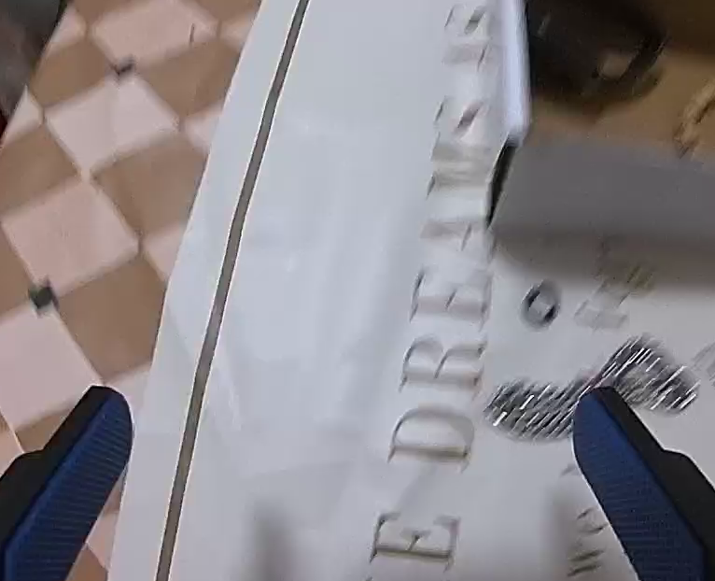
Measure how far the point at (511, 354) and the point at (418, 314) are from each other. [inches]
1.5 inches
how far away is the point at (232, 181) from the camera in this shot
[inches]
9.3 inches
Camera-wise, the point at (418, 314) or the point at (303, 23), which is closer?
the point at (418, 314)
